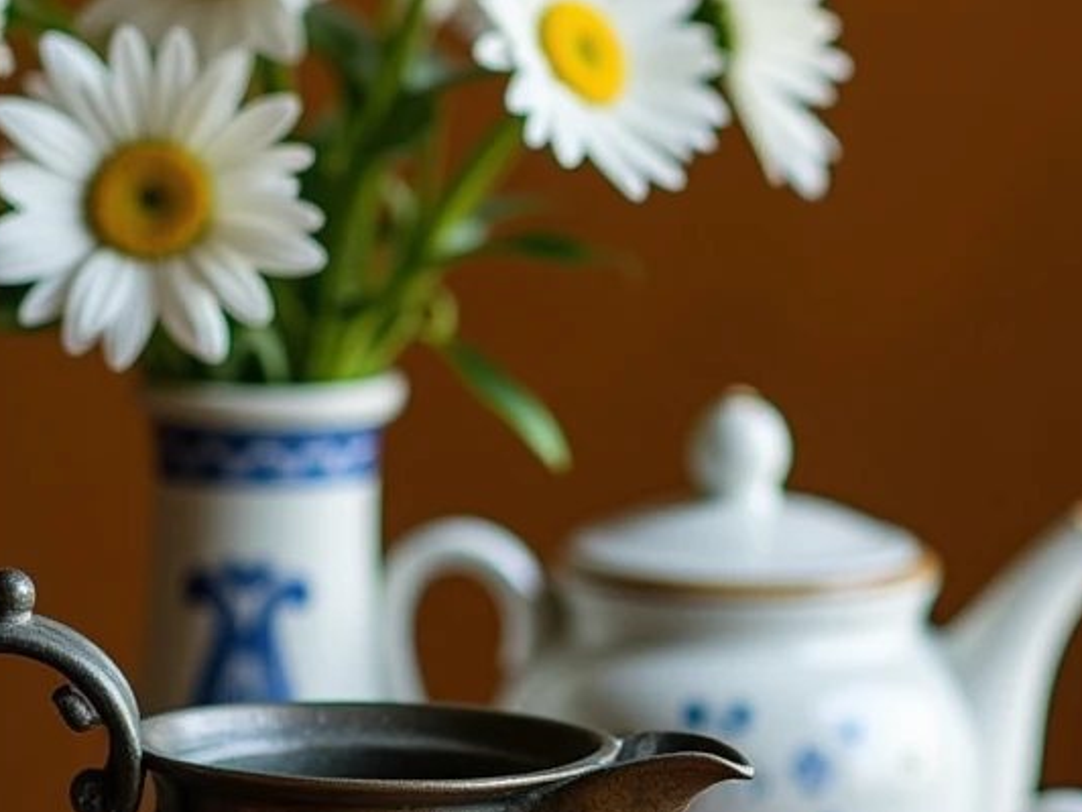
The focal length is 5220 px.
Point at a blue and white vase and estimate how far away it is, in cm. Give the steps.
Pixel: (269, 542)
Edge pixels: (247, 701), (289, 383)
Size in pixels = √((289 − 247)² + (701 − 383)²) = 321 px
Real size ≈ 7.6 cm
Depth = focal length × real size ÷ size in pixels = 5220 × 7.6 ÷ 321 = 123.6 cm
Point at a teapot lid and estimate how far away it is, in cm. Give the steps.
Pixel: (745, 522)
Edge pixels: (582, 530), (924, 546)
Size in pixels = √((924 − 582)² + (546 − 530)²) = 342 px
Real size ≈ 8.2 cm
Depth = focal length × real size ÷ size in pixels = 5220 × 8.2 ÷ 342 = 125.2 cm
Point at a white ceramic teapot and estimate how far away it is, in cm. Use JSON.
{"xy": [814, 733], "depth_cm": 121.9}
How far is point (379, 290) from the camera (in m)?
1.246
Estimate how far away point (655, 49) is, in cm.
120.8
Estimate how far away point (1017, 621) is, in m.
1.293
